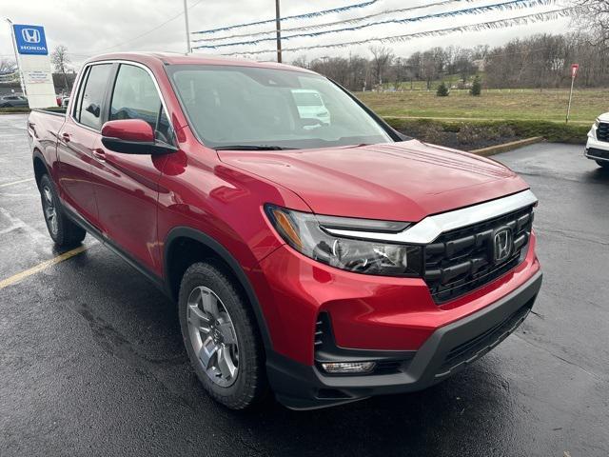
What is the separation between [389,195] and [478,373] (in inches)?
61.0

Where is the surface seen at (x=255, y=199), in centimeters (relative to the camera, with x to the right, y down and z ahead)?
(-22, -13, 212)

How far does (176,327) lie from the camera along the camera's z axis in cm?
346

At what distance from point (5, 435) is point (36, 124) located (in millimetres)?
3803

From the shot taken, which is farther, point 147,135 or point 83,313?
point 83,313

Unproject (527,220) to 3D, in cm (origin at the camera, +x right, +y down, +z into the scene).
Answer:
(125, -5, 259)

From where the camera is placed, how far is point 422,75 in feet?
232

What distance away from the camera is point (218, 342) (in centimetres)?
255

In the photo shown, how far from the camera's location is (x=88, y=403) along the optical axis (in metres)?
2.61

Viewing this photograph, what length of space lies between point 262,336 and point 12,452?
4.49 ft

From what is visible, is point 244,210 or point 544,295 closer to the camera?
point 244,210

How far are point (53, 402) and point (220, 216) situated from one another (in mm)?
1504

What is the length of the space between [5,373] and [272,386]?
1.89m

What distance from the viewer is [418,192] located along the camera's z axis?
2.09 metres

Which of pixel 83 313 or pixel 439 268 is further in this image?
pixel 83 313

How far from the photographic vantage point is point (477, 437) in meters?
2.38

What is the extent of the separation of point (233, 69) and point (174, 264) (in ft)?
4.82

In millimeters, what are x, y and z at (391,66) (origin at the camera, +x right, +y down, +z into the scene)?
(13429, -25024, 71125)

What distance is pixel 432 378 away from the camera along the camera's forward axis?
79.7 inches

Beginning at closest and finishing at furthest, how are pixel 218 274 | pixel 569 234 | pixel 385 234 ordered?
pixel 385 234, pixel 218 274, pixel 569 234

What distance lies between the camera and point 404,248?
195 cm

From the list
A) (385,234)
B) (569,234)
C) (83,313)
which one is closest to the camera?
(385,234)

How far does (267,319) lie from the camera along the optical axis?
6.75ft
